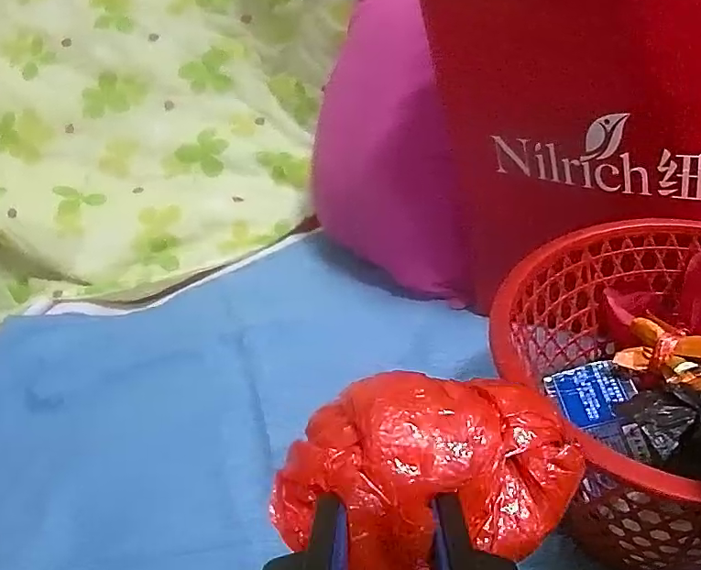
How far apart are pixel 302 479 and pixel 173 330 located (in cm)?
63.4

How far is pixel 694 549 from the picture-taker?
0.21m

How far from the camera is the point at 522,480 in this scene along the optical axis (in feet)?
0.42

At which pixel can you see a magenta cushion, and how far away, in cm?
(382, 150), 57.9 cm

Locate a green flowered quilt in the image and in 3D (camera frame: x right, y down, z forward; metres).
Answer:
(107, 13), at (-0.474, -0.546, 0.935)

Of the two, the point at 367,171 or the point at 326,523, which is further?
the point at 367,171

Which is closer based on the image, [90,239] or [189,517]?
[189,517]

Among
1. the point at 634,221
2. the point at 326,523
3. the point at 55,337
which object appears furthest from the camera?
the point at 55,337

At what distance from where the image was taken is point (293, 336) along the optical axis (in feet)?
1.99

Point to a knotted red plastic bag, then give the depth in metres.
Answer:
(428, 453), 0.121 metres

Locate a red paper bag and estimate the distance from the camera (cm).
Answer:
(657,104), 30.7 cm

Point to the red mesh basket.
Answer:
(657,526)

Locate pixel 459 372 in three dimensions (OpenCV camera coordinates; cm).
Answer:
(9.5, 7.5, 47.6)

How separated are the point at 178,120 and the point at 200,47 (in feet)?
0.50

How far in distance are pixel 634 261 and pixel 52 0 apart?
3.624 ft

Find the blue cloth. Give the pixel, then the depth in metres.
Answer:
[89,453], 0.537 metres

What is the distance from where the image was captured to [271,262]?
820 millimetres

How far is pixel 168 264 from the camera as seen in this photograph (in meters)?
0.93

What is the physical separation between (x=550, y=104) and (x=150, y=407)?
0.49 meters

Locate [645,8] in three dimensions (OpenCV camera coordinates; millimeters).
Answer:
(171, -173, 273)

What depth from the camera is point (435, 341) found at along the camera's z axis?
0.53 meters

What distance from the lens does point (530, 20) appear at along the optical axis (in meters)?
0.33

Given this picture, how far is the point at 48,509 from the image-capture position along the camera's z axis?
47.0cm
